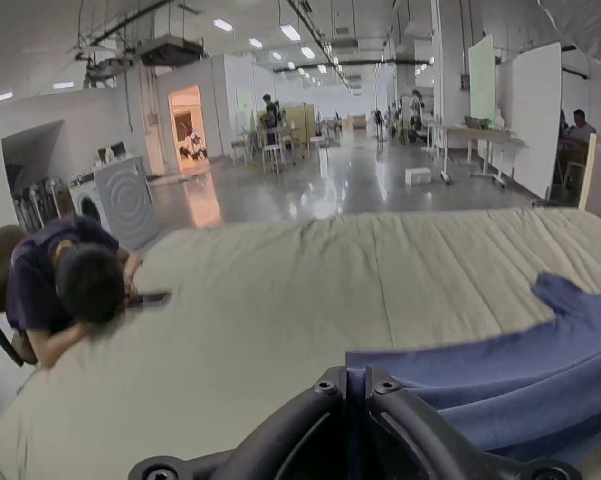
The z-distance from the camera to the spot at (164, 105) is 6.46 meters.
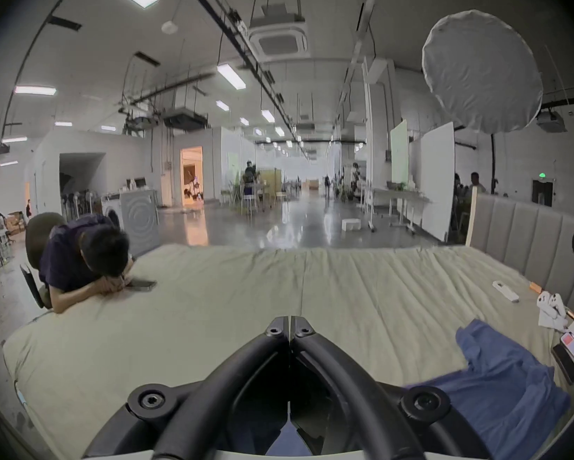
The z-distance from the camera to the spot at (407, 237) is 2.82 meters.
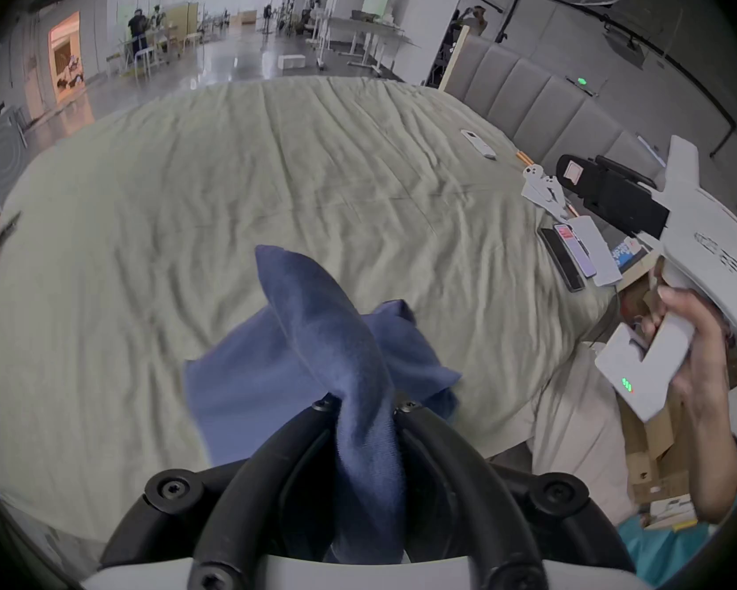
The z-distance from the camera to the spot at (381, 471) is 0.08 meters.
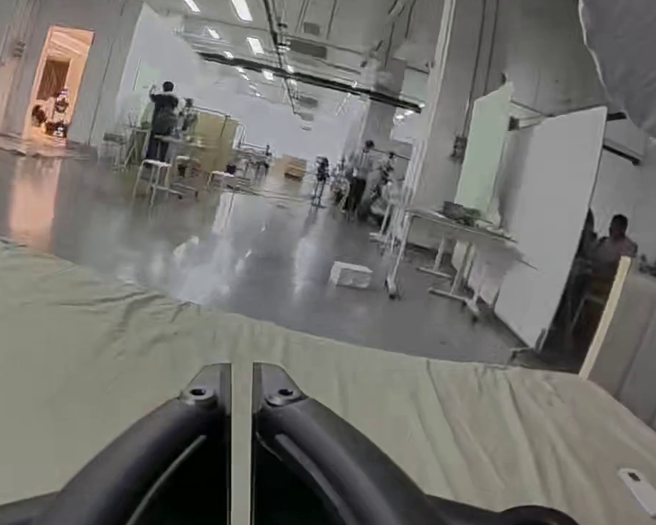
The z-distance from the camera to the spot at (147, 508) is 0.06 meters.
